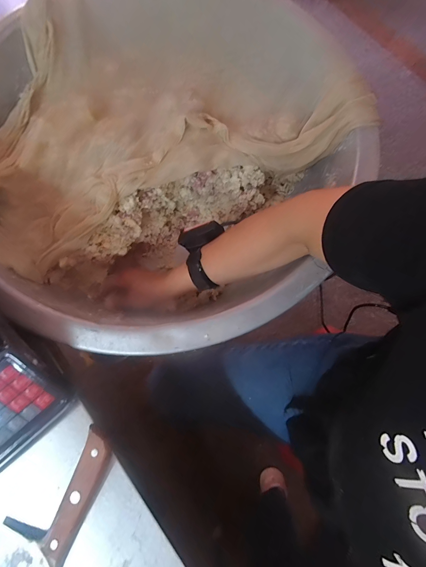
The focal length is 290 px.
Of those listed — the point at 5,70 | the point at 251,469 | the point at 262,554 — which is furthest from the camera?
the point at 251,469

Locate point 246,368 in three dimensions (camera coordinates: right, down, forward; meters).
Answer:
(0.062, 0.157, 0.544)

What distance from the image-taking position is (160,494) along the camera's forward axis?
0.778 metres

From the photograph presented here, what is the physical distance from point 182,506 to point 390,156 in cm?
154.1

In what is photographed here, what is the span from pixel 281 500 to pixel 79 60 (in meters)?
1.230

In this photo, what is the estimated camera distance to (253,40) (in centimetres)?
49.5

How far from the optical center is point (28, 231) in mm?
417

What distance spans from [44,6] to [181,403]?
1.028 meters

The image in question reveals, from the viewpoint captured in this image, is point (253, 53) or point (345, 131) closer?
point (345, 131)

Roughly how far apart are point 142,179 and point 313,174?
1.045 feet

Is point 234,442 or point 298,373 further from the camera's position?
point 234,442

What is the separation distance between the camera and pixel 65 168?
1.380 feet

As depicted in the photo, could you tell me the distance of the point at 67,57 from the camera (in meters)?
0.485

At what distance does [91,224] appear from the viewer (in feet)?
1.348

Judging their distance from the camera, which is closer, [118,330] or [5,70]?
[118,330]

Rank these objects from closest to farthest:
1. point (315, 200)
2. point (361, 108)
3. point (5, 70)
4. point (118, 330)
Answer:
point (315, 200) → point (118, 330) → point (361, 108) → point (5, 70)

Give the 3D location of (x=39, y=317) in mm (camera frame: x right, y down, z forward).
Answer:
(-214, 41, 352)

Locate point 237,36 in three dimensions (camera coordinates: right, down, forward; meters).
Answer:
(0.044, -0.452, 0.505)

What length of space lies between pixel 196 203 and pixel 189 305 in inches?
8.24

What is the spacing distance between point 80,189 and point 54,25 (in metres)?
0.305

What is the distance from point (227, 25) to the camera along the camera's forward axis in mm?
503

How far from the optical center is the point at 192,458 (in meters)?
0.900

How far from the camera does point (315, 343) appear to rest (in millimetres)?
529
